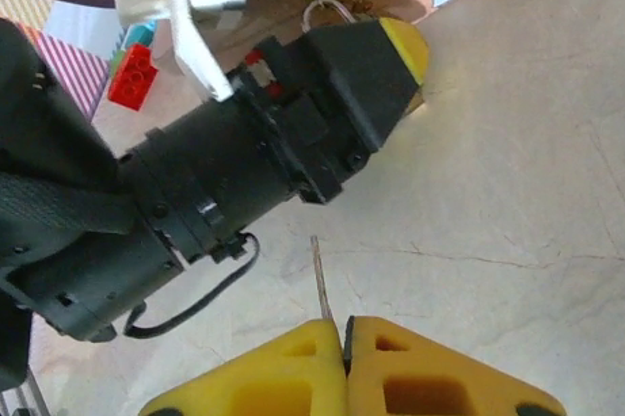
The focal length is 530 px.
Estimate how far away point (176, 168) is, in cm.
19.0
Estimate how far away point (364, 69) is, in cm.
21.9
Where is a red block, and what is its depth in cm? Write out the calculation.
Pixel: (134, 76)
Edge pixels: (121, 104), (148, 47)
Span in the image = sqrt((148 - 121)^2 + (104 - 47)^2) = 63 px
Real span: about 6.3 cm
Depth = focal length * real span / span in the image = 530 * 6.3 / 63 = 53.0 cm
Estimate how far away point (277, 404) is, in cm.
7.3
